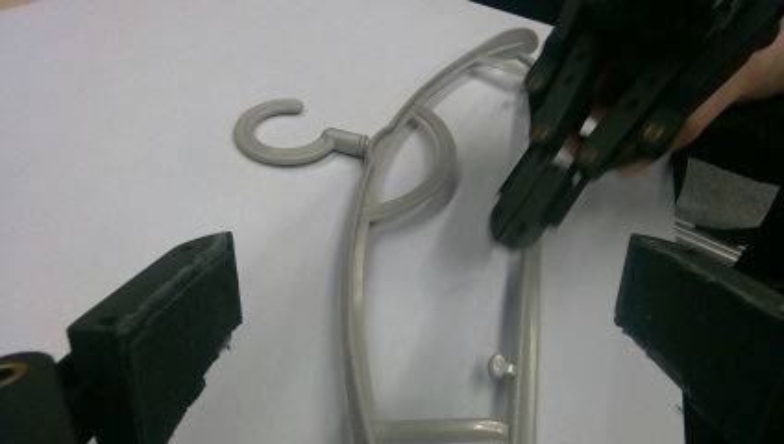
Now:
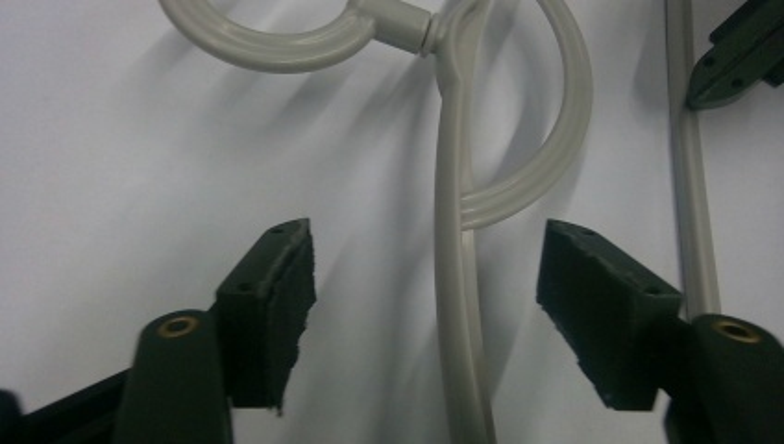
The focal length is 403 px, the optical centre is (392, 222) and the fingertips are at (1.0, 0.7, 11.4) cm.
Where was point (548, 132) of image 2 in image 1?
[423, 178]
